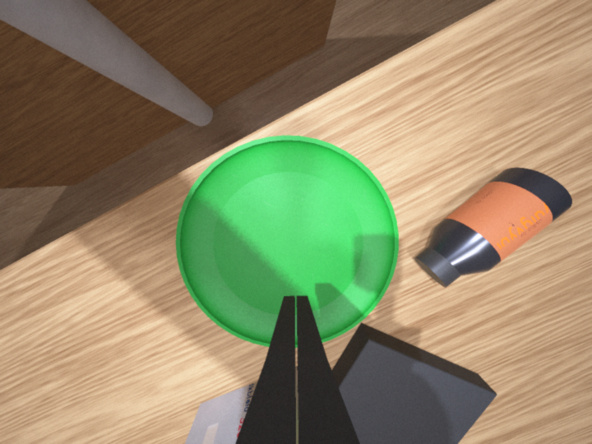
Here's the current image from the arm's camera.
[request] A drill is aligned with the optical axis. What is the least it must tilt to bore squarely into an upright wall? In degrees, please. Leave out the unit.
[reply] 78
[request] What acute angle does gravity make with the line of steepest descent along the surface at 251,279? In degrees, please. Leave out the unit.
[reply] 90
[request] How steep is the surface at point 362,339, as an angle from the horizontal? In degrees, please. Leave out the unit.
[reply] 90
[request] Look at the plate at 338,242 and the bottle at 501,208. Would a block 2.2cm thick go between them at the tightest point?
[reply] No.
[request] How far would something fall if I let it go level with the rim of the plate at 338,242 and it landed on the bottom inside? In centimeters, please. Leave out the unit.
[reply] 1.0
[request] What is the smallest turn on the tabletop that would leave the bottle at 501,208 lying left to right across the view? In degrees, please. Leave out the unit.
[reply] 43
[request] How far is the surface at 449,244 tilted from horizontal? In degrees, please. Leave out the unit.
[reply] 62
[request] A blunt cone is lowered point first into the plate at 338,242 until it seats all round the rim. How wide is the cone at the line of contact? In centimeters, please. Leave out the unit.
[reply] 17.4
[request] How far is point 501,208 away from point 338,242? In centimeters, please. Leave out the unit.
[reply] 11.4
